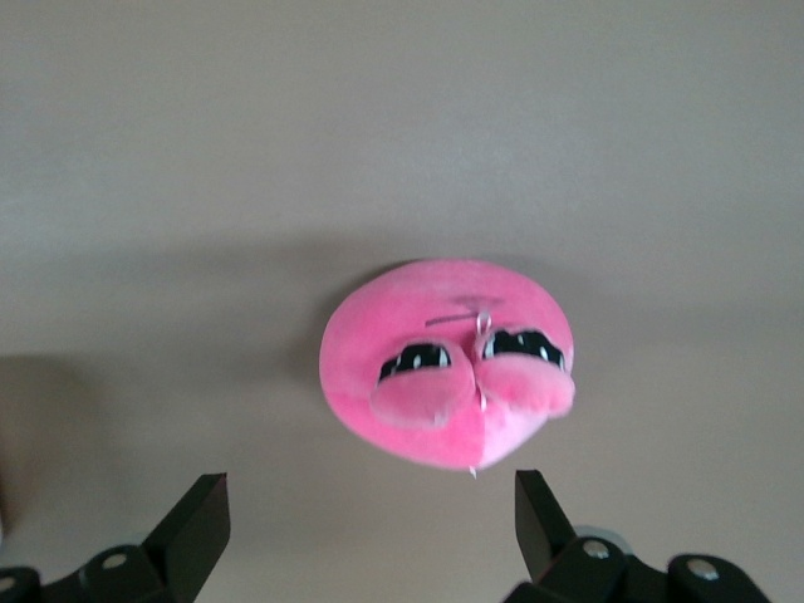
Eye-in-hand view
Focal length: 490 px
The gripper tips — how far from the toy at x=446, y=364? 10.5 centimeters in a straight line.
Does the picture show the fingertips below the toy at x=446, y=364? Yes.
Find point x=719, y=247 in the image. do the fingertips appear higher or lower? The fingertips are lower in the image.
